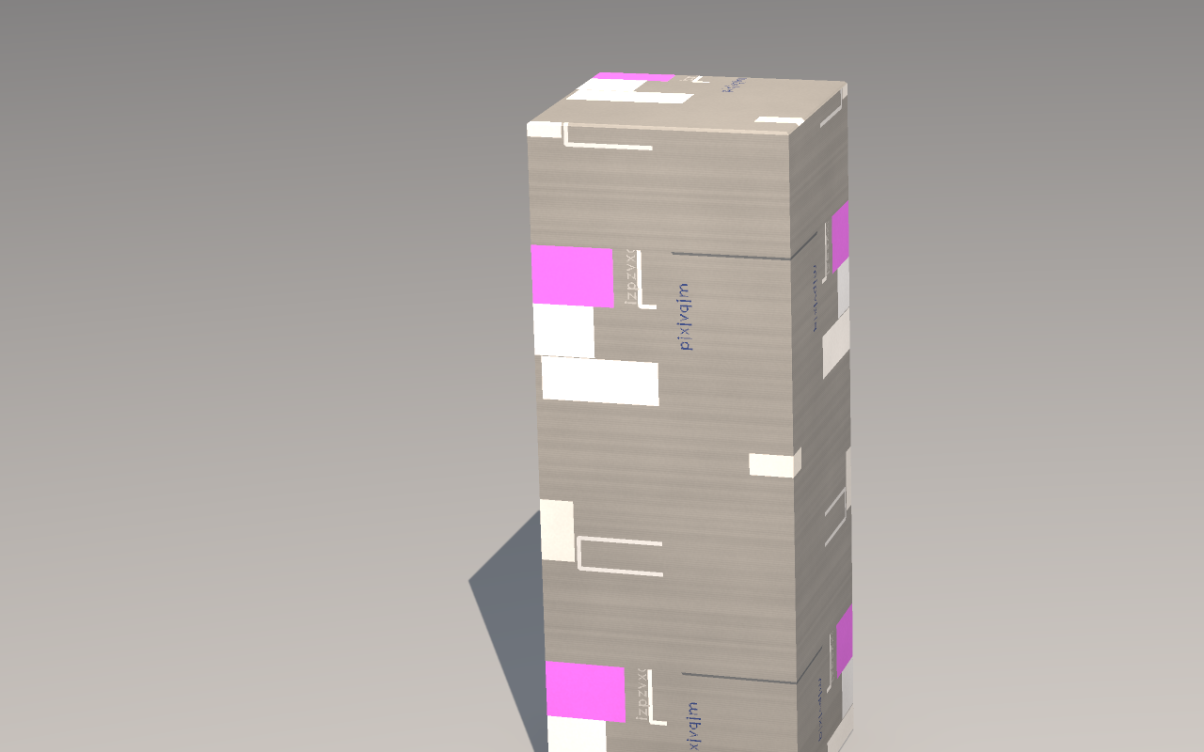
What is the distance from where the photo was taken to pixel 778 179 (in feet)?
3.476

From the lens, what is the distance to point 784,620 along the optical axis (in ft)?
3.599

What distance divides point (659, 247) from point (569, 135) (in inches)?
1.61

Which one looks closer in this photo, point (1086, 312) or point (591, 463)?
point (591, 463)

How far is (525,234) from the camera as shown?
1786 millimetres

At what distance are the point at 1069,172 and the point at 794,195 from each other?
830mm

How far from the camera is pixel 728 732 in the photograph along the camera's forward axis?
111.3 cm

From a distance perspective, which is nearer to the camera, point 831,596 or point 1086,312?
point 831,596

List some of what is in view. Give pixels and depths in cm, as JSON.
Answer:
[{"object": "box", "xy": [694, 413], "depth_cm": 108.7}]

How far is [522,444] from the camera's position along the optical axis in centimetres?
147.0

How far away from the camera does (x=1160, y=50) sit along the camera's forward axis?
215.1cm

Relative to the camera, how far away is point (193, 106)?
2078 millimetres

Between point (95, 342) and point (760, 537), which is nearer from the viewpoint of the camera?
point (760, 537)

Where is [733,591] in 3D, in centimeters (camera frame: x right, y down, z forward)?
(3.8, 6.3, 109.9)

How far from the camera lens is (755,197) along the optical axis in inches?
41.85

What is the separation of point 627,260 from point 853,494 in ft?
1.114

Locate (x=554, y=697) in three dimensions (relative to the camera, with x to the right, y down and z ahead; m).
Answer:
(-0.014, 0.096, 1.126)
